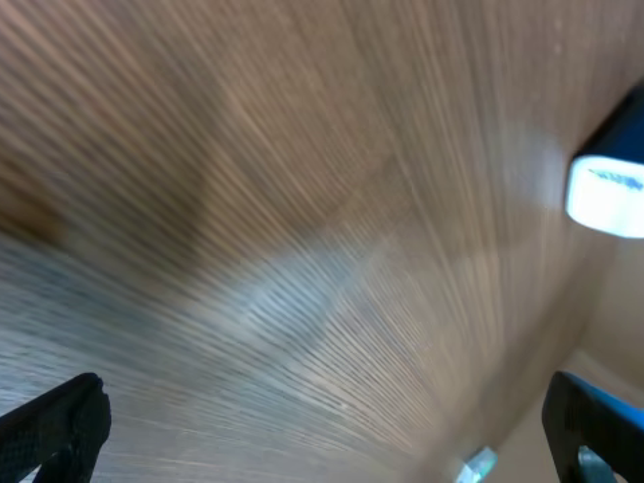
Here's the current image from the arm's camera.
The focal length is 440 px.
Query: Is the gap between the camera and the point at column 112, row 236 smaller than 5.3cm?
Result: no
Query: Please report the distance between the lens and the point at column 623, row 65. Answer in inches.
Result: 11.0in
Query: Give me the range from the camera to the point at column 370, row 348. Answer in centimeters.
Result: 24.2cm
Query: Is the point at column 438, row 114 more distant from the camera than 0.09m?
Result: yes
